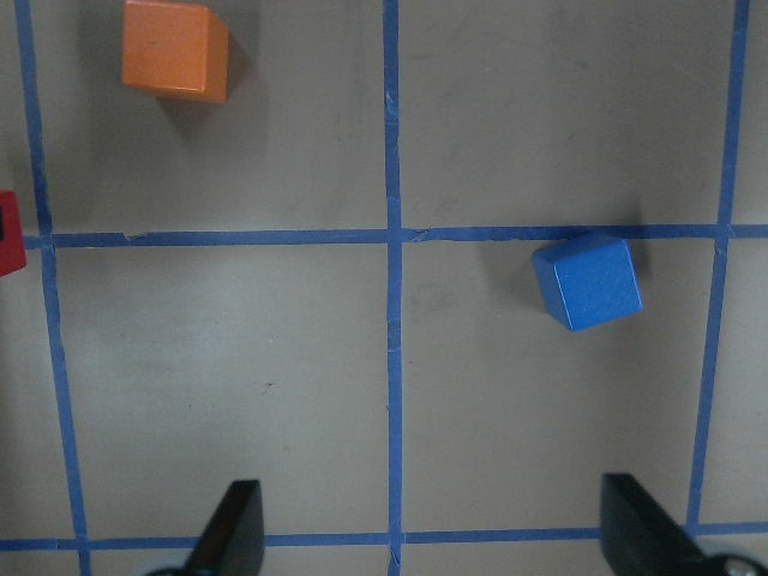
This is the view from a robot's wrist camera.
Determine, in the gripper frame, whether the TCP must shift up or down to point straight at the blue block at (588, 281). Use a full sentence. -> For pointing at the blue block at (588, 281), the required vertical shift in the gripper's frame is up.
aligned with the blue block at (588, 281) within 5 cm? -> No
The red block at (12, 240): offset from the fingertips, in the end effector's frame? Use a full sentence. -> The TCP reaches the red block at (12, 240) after a tool-frame translation of 24.4 cm to the left, 6.6 cm up and 19.1 cm forward.
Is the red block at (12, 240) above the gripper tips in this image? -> Yes.
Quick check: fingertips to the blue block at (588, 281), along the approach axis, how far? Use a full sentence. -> Counting only the direction the gripper points, the blue block at (588, 281) is ahead of the jaw tips by 19.8 cm.
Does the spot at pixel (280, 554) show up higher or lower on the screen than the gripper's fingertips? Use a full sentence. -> In the picture, the spot at pixel (280, 554) appears lower than the gripper's fingertips.
